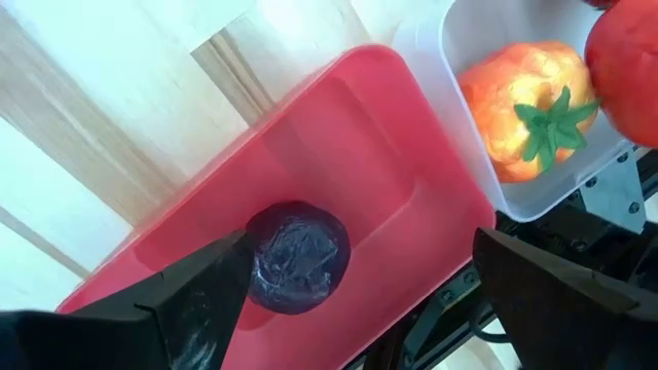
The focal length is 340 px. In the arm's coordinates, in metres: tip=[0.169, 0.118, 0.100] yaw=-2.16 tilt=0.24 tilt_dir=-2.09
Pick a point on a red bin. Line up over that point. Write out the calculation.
Red bin: at (339, 135)
Going straight down, the gripper lands at: (308, 160)
Error right in the image ≈ 0.020 m
Error up in the image ≈ 0.015 m
Image right, in the arm's axes = (cos(yaw), sin(yaw)) = (cos(-2.16), sin(-2.16)) = (-0.556, -0.831)
Image up, in the arm's axes = (-sin(yaw), cos(yaw)) = (0.831, -0.556)
Move = error right × image right + error up × image up = 0.020 × (-0.556, -0.831) + 0.015 × (0.831, -0.556) = (0.001, -0.025) m
New position = tip + move = (0.169, 0.118) + (0.001, -0.025) = (0.170, 0.093) m
Distance to move = √(0.001² + (-0.025)²) = 0.025 m
Lined up before moving (within 0.02 m)? 0.025 ≥ 0.02, so no
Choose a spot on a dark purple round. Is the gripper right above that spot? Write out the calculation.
Dark purple round: at (299, 258)
Going straight down, the gripper lands at: (308, 160)
Error right in the image ≈ -0.014 m
Error up in the image ≈ -0.036 m
Image right, in the arm's axes = (cos(yaw), sin(yaw)) = (cos(-2.16), sin(-2.16)) = (-0.556, -0.831)
Image up, in the arm's axes = (-sin(yaw), cos(yaw)) = (0.831, -0.556)
Move = error right × image right + error up × image up = -0.014 × (-0.556, -0.831) + (-0.036) × (0.831, -0.556) = (-0.022, 0.032) m
New position = tip + move = (0.169, 0.118) + (-0.022, 0.032) = (0.147, 0.150) m
Distance to move = √((-0.022)² + 0.032²) = 0.039 m
Lined up (within 0.02 m)? 0.039 ≥ 0.02, so no
